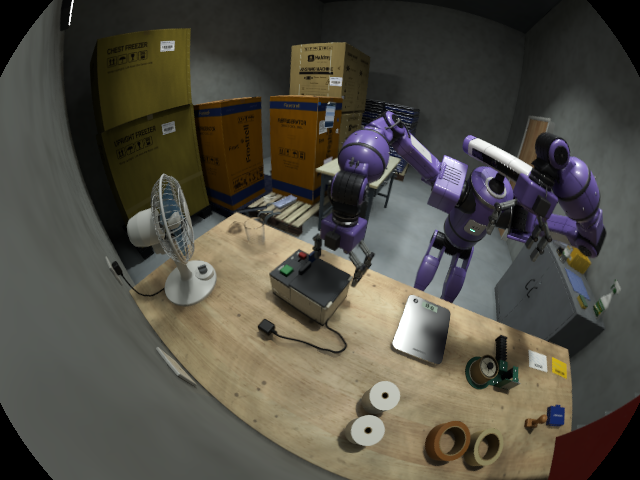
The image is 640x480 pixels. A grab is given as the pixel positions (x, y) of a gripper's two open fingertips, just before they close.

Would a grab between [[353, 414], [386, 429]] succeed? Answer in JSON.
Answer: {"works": true}

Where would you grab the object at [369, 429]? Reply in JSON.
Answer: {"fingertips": [[363, 412], [364, 448]]}

